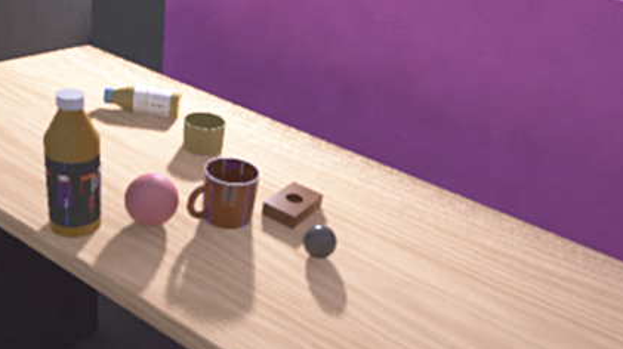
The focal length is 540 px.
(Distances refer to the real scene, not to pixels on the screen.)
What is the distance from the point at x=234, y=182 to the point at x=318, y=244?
0.162 metres

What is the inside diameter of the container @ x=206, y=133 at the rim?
0.065 metres

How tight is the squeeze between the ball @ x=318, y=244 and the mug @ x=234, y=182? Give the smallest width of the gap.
0.080 metres

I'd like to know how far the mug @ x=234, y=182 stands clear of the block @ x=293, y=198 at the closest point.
0.012 metres

